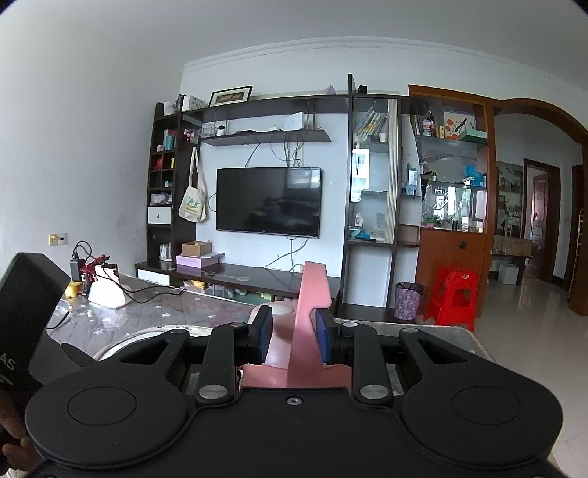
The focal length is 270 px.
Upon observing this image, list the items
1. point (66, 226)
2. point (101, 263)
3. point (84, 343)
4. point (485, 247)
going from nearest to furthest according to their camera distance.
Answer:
point (84, 343) → point (101, 263) → point (66, 226) → point (485, 247)

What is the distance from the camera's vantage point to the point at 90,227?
1953 millimetres

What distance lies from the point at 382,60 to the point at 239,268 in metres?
2.57

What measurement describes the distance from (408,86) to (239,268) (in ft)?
8.12

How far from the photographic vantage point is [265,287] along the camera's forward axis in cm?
222.7

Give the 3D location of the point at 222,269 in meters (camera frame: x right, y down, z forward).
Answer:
(-0.710, 0.254, 2.647)

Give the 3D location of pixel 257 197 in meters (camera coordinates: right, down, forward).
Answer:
(-0.357, -0.450, 2.618)

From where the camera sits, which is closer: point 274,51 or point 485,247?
point 485,247

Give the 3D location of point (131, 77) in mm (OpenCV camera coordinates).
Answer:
(-1637, -1675, 2034)

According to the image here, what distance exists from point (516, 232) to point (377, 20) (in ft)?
13.34

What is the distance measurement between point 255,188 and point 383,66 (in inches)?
70.78

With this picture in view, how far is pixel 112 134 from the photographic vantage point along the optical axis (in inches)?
79.67

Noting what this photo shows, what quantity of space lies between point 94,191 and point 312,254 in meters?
2.14

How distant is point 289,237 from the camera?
265.2 cm

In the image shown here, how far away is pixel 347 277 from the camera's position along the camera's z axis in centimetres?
244.4

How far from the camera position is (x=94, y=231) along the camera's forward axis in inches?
78.96

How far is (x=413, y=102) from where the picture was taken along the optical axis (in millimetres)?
1986

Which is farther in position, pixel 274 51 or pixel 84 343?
pixel 274 51

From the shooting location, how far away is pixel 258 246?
2.75 meters

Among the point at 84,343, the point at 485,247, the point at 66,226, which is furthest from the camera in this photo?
the point at 485,247

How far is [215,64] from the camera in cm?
261.6

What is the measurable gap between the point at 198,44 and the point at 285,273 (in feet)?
8.82
